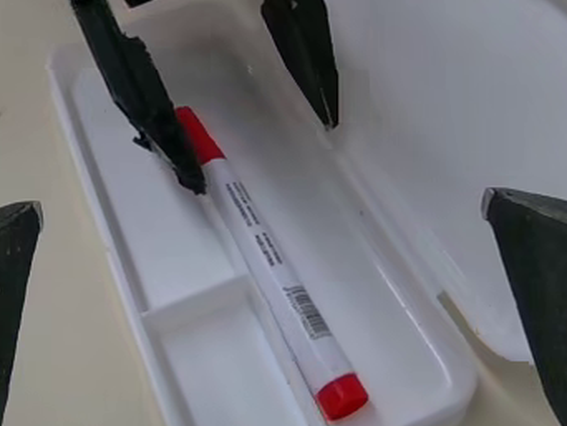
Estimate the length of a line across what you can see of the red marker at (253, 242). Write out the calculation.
True size ≈ 12.3 cm
Edge pixels: (177, 109), (351, 413)
Size in pixels = √((351 - 177)² + (413 - 109)²) = 350 px
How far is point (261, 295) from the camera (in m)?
0.215
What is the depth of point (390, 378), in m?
0.197
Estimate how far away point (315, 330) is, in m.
0.201
